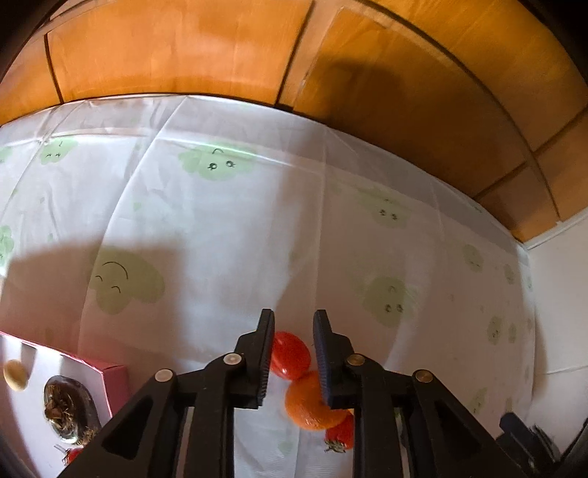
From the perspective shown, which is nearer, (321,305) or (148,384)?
(148,384)

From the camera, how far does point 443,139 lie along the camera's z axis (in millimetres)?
229

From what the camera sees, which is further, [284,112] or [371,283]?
[284,112]

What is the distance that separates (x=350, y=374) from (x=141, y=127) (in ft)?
0.834

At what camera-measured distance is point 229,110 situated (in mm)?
195

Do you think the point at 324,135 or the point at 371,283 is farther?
the point at 324,135

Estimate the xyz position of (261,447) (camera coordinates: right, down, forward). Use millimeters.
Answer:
(-21, 127, 109)

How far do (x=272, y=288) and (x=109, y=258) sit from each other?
11.9 centimetres

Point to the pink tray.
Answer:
(110,371)

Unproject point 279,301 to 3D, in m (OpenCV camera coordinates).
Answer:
(-0.009, 0.030, 0.149)

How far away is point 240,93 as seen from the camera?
0.693 ft

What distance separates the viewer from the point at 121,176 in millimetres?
139

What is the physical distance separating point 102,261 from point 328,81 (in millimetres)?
271

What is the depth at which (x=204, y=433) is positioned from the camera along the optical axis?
0.043 metres

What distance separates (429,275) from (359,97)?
0.214 meters

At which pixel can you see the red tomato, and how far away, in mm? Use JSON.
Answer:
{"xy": [290, 355], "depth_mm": 121}

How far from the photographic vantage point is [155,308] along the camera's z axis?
0.121 meters

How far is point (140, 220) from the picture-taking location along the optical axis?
135 millimetres

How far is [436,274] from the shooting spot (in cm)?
20.9
